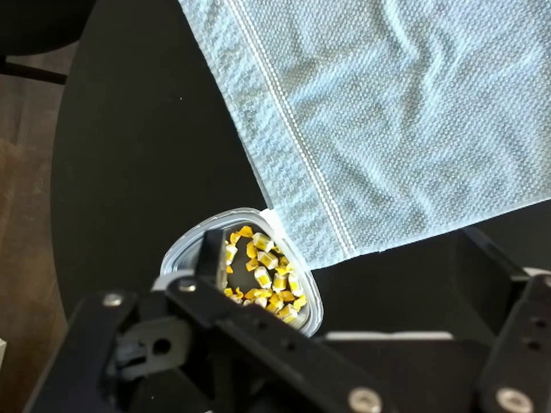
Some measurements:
Prompt: Is the surface at (134,226) or the surface at (522,211) the nearer one?
Options: the surface at (134,226) | the surface at (522,211)
Response: the surface at (522,211)

Prompt: The surface at (530,350) and the surface at (388,111): which of them is farther from the lens?
Options: the surface at (530,350) | the surface at (388,111)
Response: the surface at (388,111)

Prompt: How much distance separates the camera from the surface at (347,180)?
Options: 8.5 inches | 18.2 inches | 3.9 inches
Response: 18.2 inches

